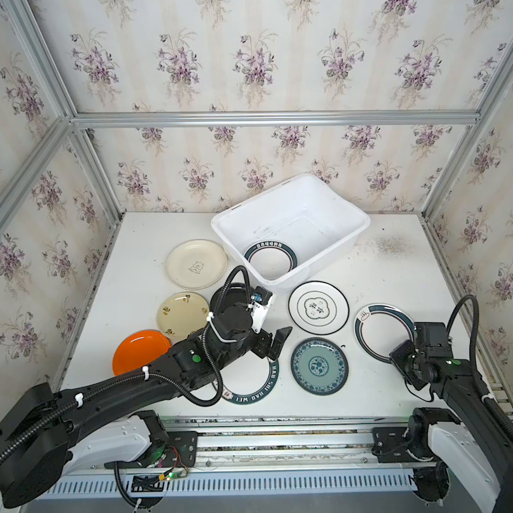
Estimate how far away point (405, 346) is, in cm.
79.4
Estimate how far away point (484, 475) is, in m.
0.51
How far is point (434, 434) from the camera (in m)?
0.63
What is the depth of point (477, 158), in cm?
103.7
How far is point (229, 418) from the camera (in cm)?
80.9
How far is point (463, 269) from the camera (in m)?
1.10
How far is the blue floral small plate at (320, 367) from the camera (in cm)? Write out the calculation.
Actual size: about 15.3 cm
Endpoints: (299, 387), (340, 347)
Size in pixels = sqrt((340 - 299)^2 + (387 - 347)^2) = 57 px
Focal length: about 330 px
Depth = focal length * actual size / size in pixels = 330 * 15.3 / 57 = 88.6 cm
